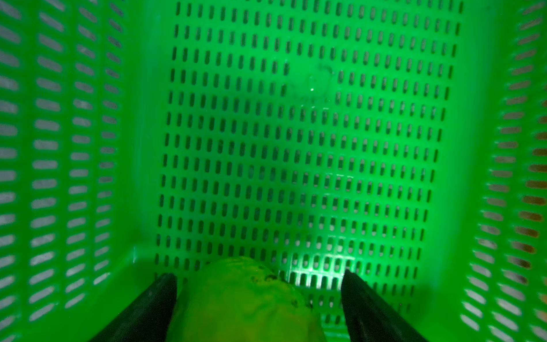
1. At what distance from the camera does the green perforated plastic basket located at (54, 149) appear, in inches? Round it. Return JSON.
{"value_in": 3}
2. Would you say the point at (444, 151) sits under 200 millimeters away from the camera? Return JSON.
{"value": true}
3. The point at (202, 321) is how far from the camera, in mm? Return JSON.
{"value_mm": 63}
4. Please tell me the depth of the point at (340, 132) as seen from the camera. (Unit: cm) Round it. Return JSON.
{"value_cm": 12}
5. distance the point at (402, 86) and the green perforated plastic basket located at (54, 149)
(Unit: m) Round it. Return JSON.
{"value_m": 0.18}
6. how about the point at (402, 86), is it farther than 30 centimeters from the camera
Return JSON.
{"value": false}
